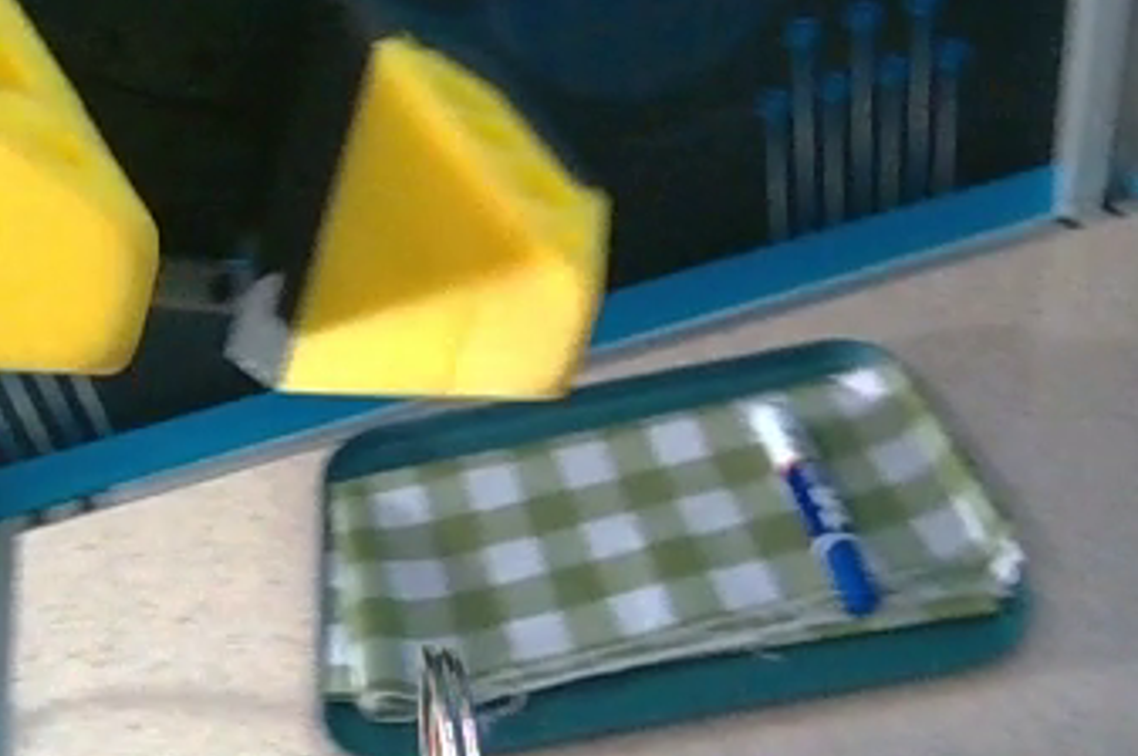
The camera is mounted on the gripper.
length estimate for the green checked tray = 31cm
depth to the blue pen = 60cm
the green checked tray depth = 62cm
